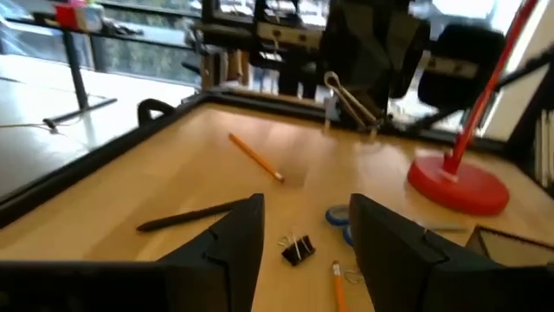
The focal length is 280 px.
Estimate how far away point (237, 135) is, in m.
0.563
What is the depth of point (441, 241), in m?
0.069
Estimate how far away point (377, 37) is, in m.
0.192
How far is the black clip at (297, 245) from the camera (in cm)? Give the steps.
True span ~ 3.3 cm
Opposite edges: (285, 256), (308, 238)
Apparent span = sqrt((308 - 285)**2 + (256 - 238)**2) = 29 px
Distance = focal length * true span / apparent span = 280 * 3.3 / 29 = 31.9 cm
